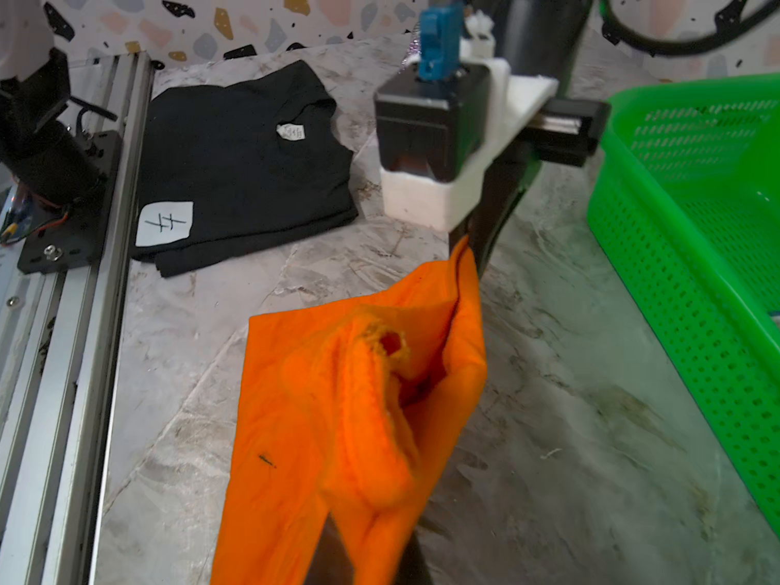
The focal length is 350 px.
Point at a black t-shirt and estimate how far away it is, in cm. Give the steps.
Position in the image: (264, 185)
Endpoints: (137, 192), (333, 135)
Size in pixels = sqrt((333 - 137)^2 + (192 - 135)^2) = 204 px
Physical size: about 21.7 cm
Depth = focal length * physical size / size in pixels = 350 * 21.7 / 204 = 37.2 cm
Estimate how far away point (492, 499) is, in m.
0.23
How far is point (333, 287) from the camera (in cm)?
32.1
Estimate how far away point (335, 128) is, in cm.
44.4
